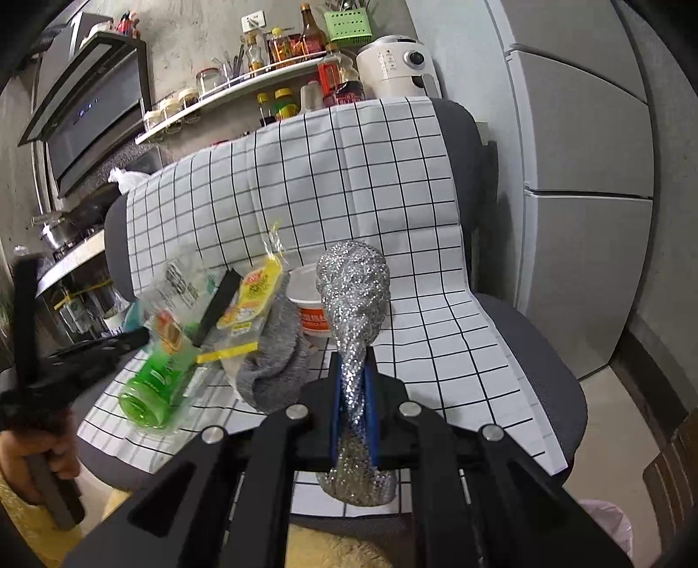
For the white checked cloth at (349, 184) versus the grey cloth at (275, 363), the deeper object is the white checked cloth.
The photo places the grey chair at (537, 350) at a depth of 10.4 inches.
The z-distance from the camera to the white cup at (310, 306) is 13.4 inches.
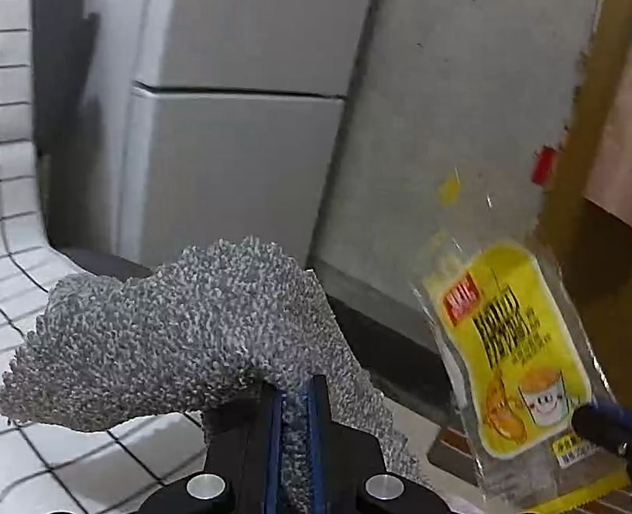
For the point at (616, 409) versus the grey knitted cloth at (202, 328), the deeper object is the point at (616, 409).
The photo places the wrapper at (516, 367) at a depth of 9.9 inches.
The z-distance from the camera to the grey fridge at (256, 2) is 23.0 inches.
